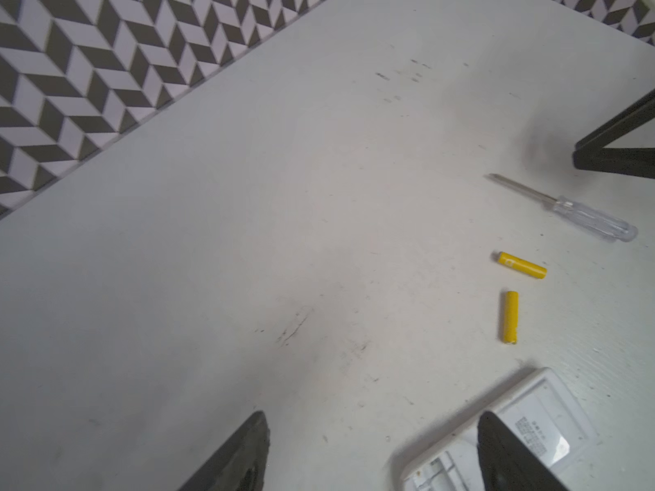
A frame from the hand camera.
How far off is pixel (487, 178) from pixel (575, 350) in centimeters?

A straight line from pixel (575, 350) to pixel (487, 178) would be 17.3 cm long.

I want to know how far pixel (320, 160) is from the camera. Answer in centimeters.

From where the picture was taken, pixel (320, 160) is about 31.3 cm away.

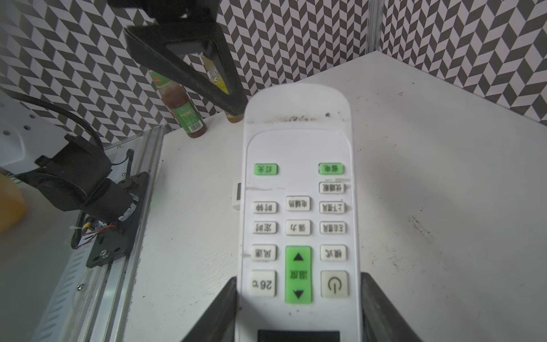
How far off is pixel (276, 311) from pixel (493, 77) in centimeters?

A straight line from pixel (493, 77) to pixel (276, 311) would be 54.2 cm long.

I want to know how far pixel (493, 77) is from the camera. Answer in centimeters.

From where the picture was taken, pixel (493, 77) is about 36.7 cm away.

